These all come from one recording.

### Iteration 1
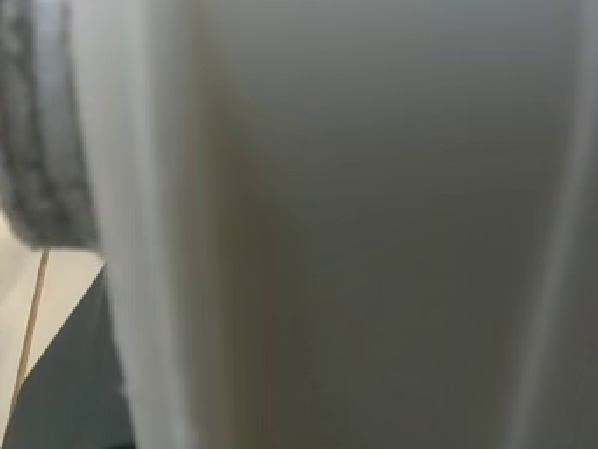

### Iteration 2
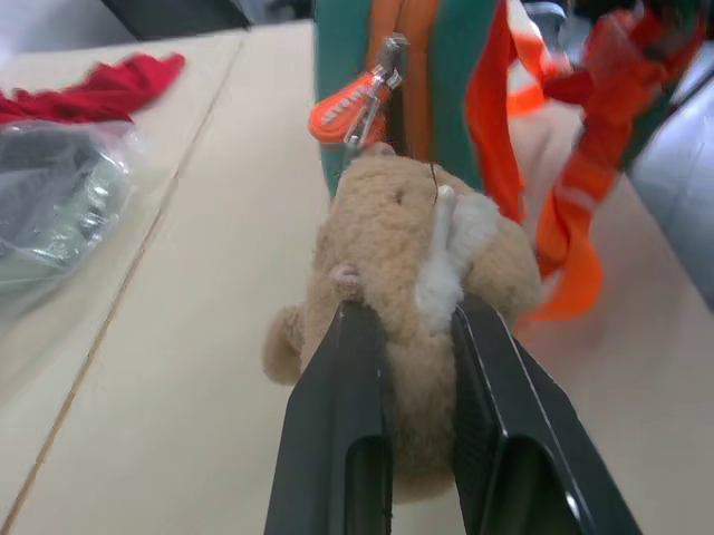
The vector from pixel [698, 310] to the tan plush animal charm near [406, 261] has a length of 26 centimetres.
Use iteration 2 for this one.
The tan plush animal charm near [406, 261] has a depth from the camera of 9 centimetres.
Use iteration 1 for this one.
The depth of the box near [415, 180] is 4 centimetres.
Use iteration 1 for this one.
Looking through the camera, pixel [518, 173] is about 4 centimetres away.
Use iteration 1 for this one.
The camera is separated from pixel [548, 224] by 5 centimetres.
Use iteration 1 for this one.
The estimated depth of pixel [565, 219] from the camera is 5 centimetres.
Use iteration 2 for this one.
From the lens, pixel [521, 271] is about 10 centimetres away.
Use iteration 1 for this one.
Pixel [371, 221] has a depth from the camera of 5 centimetres.
